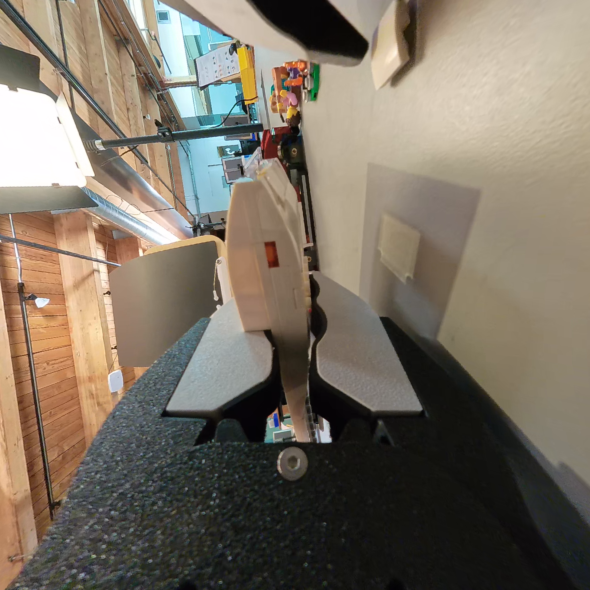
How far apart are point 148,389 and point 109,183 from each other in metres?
4.42

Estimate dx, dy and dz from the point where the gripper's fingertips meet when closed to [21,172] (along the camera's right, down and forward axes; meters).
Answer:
(-0.629, -0.271, 0.425)

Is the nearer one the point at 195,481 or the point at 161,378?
the point at 195,481

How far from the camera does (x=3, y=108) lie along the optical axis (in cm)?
54.5

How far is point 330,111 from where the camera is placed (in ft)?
0.50

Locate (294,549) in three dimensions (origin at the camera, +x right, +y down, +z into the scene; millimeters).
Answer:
(0, 41, 39)

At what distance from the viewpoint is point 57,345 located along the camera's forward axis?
9.593ft

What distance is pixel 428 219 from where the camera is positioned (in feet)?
0.26

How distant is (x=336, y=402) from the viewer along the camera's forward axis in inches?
2.69

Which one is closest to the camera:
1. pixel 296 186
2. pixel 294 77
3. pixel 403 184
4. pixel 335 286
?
pixel 403 184

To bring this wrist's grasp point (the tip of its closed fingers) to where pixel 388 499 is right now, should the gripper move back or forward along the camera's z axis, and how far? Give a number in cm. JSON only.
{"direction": "back", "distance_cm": 9.9}

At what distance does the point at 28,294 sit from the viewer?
2656mm

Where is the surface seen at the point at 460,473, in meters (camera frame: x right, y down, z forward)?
(0.034, 0.037, 0.052)

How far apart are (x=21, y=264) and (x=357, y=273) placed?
389.5 cm

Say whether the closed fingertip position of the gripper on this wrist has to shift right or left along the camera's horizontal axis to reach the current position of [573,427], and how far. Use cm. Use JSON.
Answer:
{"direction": "right", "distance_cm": 5.5}

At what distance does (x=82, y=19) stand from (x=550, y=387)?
714.8cm

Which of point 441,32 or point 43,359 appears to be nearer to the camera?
point 441,32

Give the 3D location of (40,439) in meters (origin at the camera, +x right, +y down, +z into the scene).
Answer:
(-2.518, 1.433, 2.448)

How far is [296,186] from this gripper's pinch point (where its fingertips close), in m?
0.14

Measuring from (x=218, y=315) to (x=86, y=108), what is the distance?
18.688 ft

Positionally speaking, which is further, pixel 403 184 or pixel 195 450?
pixel 403 184

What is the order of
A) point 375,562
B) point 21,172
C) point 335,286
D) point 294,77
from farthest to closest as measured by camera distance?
point 21,172 → point 294,77 → point 335,286 → point 375,562

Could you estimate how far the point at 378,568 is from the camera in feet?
0.12

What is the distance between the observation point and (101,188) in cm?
331.3

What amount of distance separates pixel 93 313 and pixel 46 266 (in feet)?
2.39

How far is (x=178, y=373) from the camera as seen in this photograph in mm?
73

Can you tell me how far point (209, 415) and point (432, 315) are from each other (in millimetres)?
77
